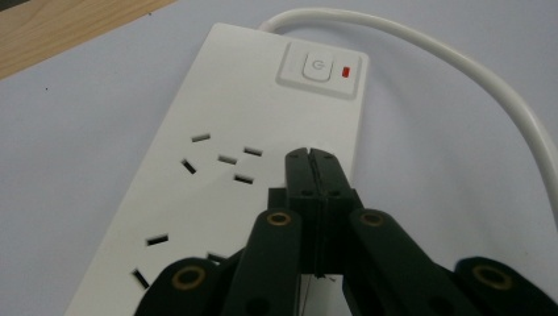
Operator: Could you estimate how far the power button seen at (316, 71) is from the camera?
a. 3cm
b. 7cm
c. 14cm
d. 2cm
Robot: c
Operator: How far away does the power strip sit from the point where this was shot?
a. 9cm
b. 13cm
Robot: b
